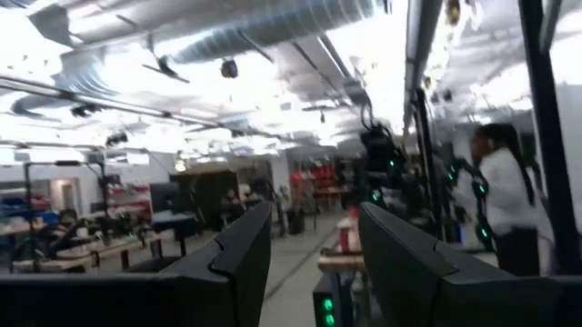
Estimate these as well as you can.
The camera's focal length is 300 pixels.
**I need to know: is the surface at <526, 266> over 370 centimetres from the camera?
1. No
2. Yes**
1.

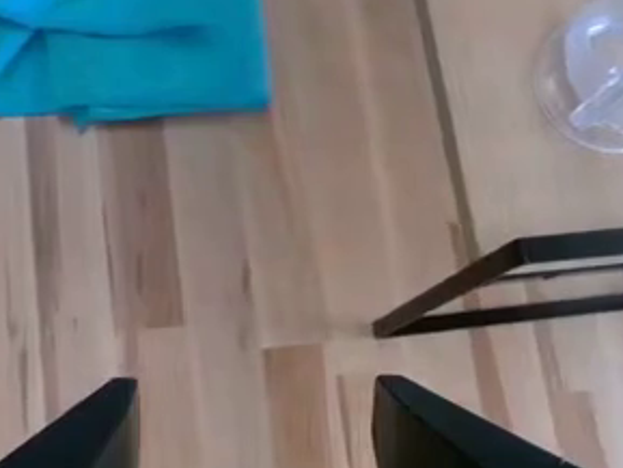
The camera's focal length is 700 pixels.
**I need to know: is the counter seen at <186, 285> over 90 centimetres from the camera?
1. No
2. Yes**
1.

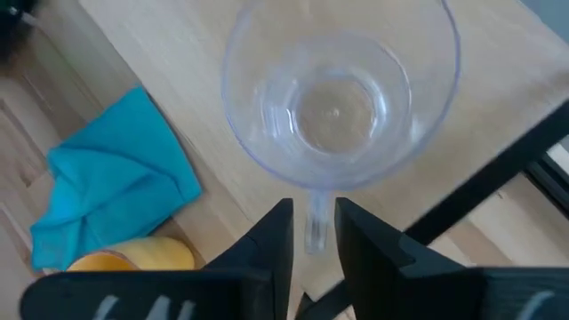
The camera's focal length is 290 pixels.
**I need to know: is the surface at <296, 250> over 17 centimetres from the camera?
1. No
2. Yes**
2.

